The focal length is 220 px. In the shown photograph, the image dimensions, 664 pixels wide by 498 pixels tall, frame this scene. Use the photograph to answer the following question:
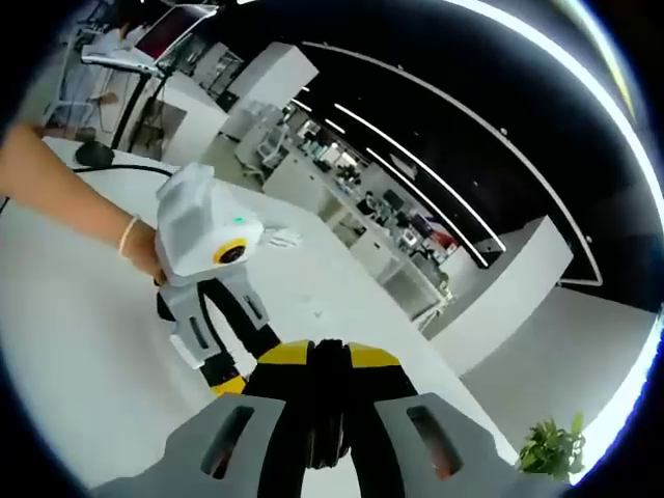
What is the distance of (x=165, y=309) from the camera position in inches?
5.29

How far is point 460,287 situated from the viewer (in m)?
4.87

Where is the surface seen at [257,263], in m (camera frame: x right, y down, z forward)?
(-0.149, 0.032, 0.434)

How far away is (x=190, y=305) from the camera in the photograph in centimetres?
13.9

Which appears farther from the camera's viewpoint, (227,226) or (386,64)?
(386,64)

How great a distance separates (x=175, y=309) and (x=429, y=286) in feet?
4.72

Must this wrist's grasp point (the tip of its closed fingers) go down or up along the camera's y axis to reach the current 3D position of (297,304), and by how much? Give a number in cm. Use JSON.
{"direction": "down", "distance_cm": 6.0}

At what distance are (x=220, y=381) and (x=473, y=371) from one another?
3.05 meters

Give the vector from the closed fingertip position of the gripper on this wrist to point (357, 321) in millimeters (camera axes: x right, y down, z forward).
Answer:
(60, 140, 428)

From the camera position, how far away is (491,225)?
12.175 ft

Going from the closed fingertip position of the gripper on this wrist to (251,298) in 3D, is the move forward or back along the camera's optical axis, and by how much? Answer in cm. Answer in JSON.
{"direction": "forward", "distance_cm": 6.3}

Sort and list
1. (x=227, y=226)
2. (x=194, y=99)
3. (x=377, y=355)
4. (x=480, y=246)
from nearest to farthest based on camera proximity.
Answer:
(x=377, y=355)
(x=227, y=226)
(x=194, y=99)
(x=480, y=246)

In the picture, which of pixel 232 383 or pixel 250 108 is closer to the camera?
pixel 232 383

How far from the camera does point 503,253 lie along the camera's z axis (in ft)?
7.54

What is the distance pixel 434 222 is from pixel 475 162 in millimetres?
2637

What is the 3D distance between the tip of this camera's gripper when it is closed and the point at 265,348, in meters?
0.09

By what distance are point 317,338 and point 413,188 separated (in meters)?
5.41

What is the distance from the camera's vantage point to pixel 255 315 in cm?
18.4

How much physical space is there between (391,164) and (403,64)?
3026 millimetres

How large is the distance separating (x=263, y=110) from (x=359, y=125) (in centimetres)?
245.2

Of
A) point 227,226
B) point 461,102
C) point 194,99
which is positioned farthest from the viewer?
point 461,102

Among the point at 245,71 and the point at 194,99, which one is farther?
the point at 245,71

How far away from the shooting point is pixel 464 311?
2.09 m

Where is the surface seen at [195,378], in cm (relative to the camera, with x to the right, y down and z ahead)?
(-14.7, 14.2, 17.4)

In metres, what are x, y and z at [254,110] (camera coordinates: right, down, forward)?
(-1.475, -2.667, 3.489)

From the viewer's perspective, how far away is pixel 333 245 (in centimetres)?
92.1

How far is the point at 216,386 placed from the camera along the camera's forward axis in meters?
0.13
